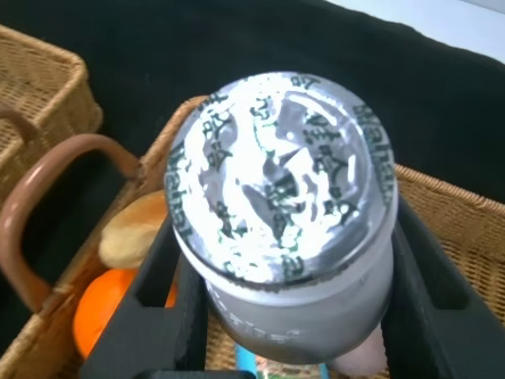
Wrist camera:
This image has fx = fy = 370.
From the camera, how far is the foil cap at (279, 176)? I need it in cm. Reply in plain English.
From the lens, the foil cap at (279, 176) is about 6.3 cm away.
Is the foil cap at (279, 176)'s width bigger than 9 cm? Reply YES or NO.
NO
